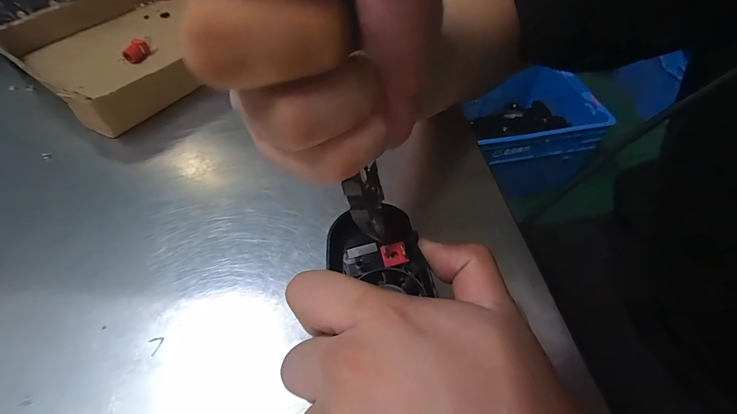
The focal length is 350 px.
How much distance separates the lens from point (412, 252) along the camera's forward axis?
179 mm

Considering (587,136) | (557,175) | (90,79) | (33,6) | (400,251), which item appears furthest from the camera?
(557,175)

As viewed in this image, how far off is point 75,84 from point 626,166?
1.278 m

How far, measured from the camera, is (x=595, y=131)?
39.42 inches

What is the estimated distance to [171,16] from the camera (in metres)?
0.425

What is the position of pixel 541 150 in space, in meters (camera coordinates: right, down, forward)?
(0.527, -0.170, 1.051)

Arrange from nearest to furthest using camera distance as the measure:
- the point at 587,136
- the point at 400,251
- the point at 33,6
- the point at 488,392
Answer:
the point at 488,392 < the point at 400,251 < the point at 33,6 < the point at 587,136

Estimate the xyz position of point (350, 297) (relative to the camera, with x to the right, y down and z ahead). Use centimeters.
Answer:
(-0.7, 3.6, 13.9)

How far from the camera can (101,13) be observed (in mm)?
420

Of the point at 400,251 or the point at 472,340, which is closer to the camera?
the point at 472,340

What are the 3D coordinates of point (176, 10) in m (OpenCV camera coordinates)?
(-0.238, -0.243, 0.429)

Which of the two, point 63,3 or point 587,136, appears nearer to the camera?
point 63,3

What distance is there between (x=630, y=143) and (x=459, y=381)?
48.12 inches

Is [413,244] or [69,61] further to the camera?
[69,61]

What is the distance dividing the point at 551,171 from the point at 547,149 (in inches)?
4.48

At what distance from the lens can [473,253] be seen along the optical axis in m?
0.154

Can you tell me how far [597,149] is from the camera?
3.497ft

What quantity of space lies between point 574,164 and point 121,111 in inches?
46.63

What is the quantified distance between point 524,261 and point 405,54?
0.558ft

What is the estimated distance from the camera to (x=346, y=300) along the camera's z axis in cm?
13.9

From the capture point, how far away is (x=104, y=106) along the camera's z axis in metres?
0.271

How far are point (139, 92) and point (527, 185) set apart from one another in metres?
1.132

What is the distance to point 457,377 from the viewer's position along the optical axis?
0.104 m
